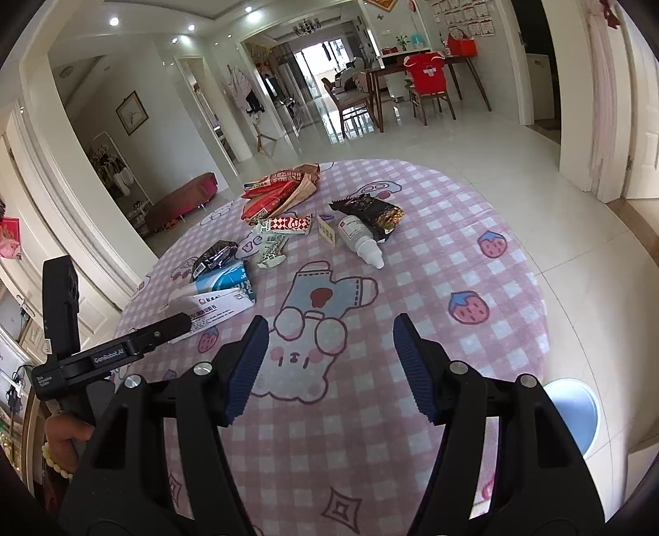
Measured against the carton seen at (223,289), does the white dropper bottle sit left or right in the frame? Right
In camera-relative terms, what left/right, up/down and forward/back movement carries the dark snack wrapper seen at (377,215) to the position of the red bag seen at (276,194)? 12 cm left, then 4 cm up, then 9 cm forward
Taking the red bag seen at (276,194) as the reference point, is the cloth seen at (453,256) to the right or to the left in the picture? Right
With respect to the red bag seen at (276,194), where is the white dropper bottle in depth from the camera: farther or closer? Closer
